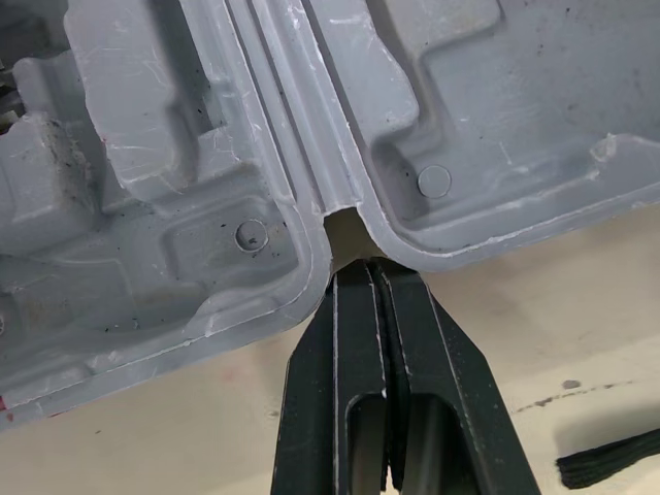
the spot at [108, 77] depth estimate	9.6 cm
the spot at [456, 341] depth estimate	6.6 cm
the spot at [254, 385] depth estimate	11.1 cm
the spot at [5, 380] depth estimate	9.0 cm
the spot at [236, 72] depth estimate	9.0 cm
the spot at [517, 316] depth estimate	10.6 cm
